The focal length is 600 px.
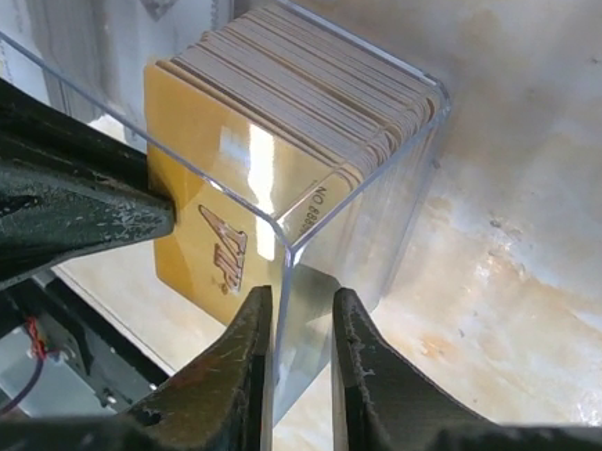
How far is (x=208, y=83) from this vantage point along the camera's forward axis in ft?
0.424

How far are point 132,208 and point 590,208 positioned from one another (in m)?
0.109

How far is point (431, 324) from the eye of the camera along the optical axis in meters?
0.192

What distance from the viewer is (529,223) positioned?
0.145 metres

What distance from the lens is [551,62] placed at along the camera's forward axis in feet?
0.390

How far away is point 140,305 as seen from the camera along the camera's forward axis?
0.363m

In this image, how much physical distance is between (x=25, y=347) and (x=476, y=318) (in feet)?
1.711

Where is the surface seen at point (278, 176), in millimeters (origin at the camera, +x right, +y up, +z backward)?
(-5, 10, -126)

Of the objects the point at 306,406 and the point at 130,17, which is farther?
the point at 306,406

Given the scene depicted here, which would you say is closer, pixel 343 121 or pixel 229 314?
pixel 343 121

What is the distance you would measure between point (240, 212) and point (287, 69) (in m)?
0.034

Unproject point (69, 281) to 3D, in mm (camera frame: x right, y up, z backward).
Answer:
(-164, -40, -433)

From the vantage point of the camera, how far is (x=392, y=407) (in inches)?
3.07

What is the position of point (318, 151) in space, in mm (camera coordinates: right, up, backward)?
(4, 15, -120)

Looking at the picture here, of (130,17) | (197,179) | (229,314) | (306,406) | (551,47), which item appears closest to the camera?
(551,47)

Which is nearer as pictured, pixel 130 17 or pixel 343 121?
pixel 343 121

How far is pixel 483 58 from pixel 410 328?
0.332 ft

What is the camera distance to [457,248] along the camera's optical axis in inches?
6.52

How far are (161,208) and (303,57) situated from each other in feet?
0.170

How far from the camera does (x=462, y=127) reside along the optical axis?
0.465 ft

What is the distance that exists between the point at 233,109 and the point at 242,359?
0.053 m

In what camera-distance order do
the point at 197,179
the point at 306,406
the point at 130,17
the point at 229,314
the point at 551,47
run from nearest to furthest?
the point at 551,47, the point at 197,179, the point at 229,314, the point at 130,17, the point at 306,406

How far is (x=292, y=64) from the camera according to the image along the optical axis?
0.447 feet
